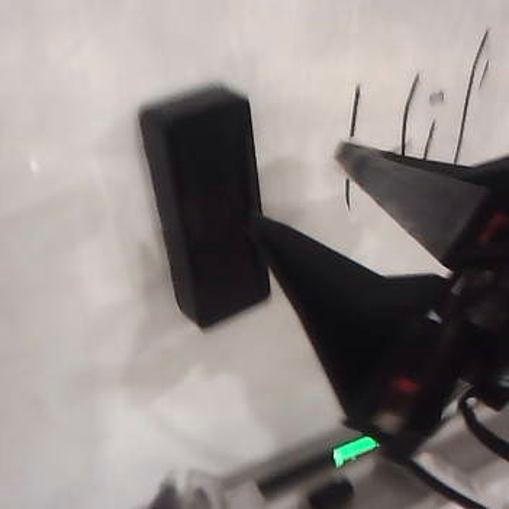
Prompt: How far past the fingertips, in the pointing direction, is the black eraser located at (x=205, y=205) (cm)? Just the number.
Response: 24.4

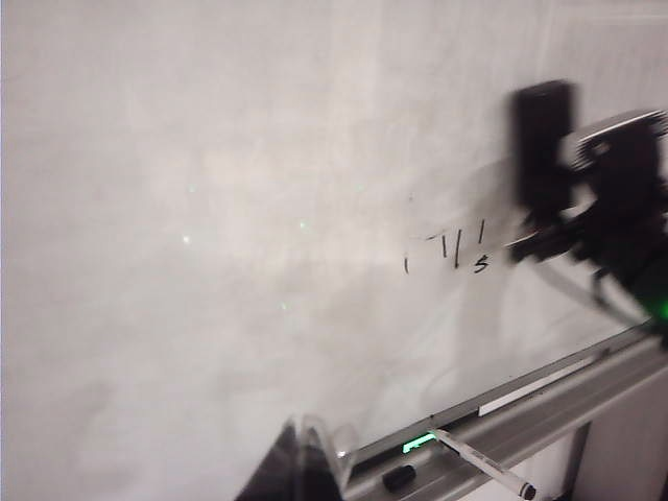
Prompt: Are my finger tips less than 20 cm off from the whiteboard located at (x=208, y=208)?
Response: No

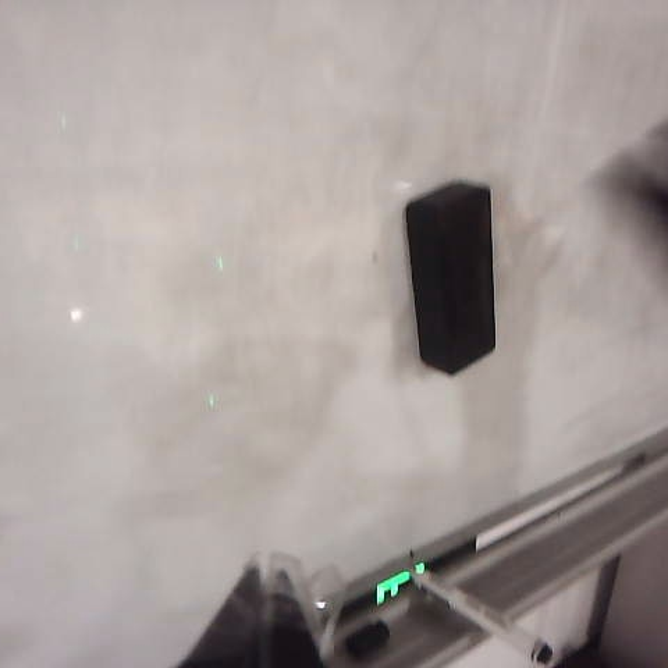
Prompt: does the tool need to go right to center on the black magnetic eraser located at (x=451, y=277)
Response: Yes

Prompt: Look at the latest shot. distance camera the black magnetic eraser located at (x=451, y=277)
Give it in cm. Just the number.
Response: 41.2

